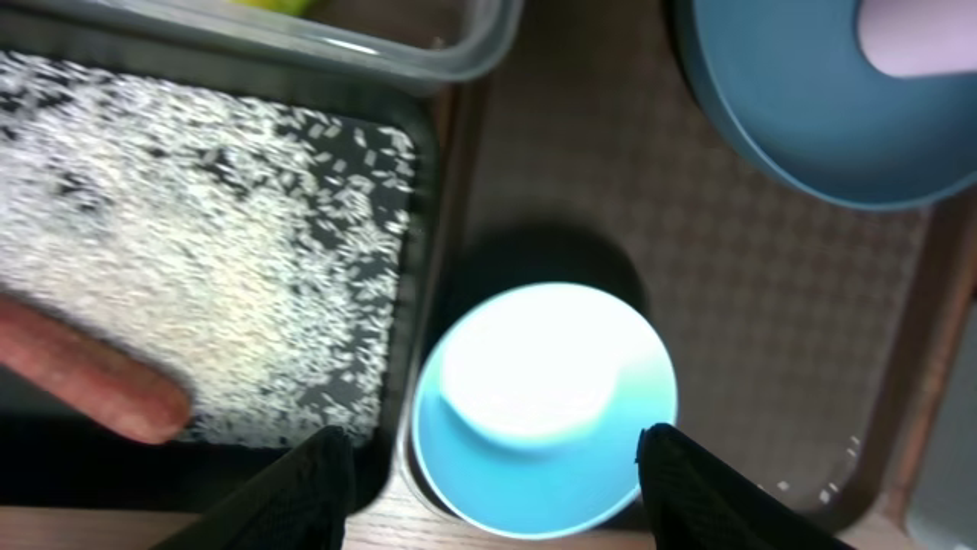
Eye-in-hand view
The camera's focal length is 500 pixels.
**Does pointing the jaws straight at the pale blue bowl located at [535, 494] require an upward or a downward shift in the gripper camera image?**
down

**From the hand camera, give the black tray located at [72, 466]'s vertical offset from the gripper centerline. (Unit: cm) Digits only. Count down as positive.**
10.1

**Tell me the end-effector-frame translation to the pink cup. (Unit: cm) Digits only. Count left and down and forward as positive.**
(-19.9, -7.3, 18.5)

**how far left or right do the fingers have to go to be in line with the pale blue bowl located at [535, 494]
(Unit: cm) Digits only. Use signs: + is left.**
-2.2

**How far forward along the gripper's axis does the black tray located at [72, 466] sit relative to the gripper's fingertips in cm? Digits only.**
8.8

